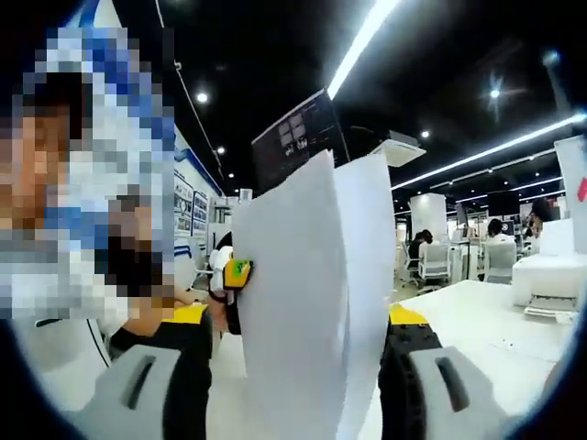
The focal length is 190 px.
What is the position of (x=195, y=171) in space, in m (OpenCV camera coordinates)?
(-1.853, -0.951, 3.222)

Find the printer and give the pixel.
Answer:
(550, 280)

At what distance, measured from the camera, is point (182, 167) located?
2636 millimetres

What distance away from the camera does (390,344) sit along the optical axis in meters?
0.068

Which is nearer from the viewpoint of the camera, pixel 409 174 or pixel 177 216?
pixel 177 216

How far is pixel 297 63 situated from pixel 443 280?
380.3cm

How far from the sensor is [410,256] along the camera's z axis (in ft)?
10.452

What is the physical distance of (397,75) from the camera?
5.212 ft

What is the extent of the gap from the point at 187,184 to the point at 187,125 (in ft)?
3.357

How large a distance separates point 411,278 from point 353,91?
3545 mm

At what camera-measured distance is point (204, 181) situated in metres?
3.773

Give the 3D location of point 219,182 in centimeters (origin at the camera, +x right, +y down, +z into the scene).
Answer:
(-193.7, -102.5, 469.5)

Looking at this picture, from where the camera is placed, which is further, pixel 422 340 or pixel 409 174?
pixel 409 174

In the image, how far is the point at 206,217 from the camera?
13.361ft

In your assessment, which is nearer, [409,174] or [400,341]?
[400,341]

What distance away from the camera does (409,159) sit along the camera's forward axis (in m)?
3.158

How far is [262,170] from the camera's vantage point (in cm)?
105.2

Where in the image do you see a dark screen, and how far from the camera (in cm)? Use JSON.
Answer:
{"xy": [299, 137], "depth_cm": 79.8}

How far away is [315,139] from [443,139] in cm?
353.8
